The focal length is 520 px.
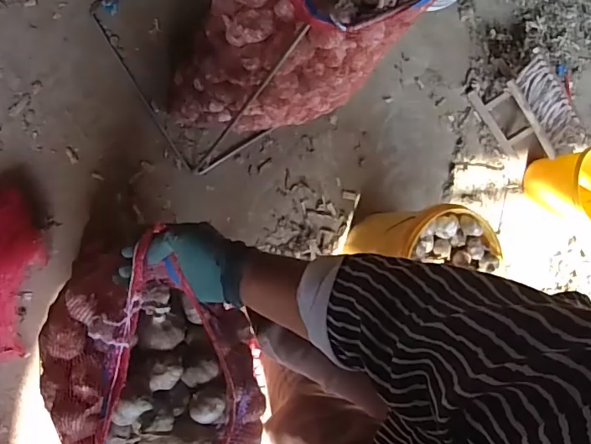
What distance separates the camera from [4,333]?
972 millimetres

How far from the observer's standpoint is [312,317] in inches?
17.88

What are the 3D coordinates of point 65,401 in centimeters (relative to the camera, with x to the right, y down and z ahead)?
(-26.9, 21.0, 53.6)

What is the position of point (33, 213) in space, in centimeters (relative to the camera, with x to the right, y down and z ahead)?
(-57.8, -2.1, 103.5)

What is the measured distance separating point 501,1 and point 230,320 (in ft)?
4.660

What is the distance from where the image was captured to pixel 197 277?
0.539 metres

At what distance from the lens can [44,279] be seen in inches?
41.52

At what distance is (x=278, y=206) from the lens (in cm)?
127.2

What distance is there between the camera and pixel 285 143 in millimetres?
1264

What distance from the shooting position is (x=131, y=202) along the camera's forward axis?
111.2cm

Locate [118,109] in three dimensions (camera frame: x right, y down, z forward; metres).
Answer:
(-0.401, -0.259, 1.109)

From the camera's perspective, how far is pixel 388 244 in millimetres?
1109

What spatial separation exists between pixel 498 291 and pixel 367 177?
1037 mm

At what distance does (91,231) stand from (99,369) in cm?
59.4

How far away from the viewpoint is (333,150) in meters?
1.311
